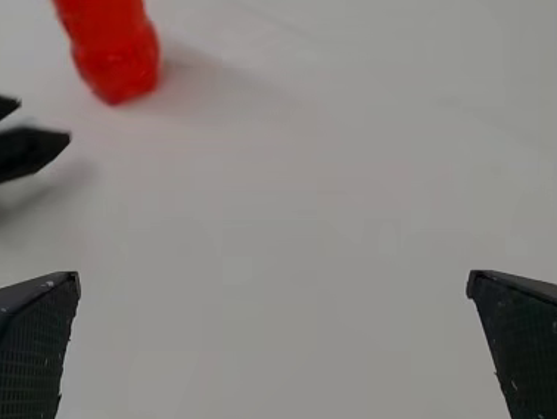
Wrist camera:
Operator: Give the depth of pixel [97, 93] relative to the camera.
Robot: ~0.412 meters
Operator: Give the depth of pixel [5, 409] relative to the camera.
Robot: ~0.066 meters
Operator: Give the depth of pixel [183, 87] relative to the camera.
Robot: ~0.434 meters
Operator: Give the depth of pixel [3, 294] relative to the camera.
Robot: ~0.084 meters
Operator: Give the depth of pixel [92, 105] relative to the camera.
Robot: ~0.432 meters
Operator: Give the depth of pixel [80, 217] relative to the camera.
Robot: ~0.341 meters
